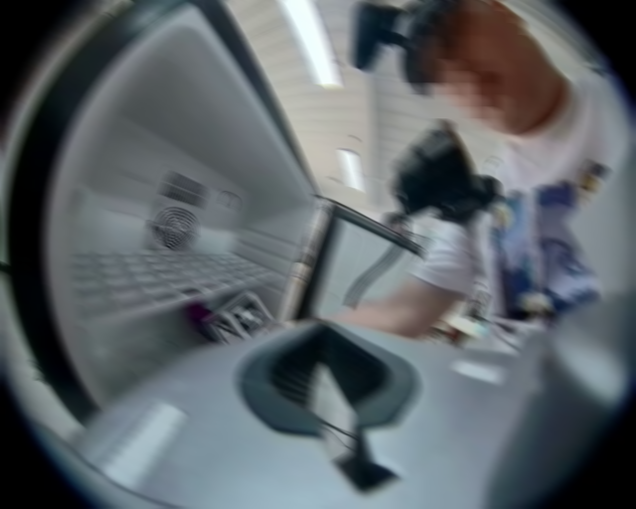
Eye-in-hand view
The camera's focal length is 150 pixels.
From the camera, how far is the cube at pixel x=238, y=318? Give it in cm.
20.7

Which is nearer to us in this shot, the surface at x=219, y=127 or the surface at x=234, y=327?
surface at x=219, y=127

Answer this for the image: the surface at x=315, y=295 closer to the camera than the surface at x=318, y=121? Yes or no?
yes

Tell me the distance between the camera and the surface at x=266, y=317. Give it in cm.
24.8

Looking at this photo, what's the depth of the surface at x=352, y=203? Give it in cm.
386.0

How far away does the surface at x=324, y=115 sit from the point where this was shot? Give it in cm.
162.3

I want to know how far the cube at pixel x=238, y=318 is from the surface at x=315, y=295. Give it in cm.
18.0

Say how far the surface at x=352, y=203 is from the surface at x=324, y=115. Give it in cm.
243.9

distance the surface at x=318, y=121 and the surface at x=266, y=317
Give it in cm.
248.8

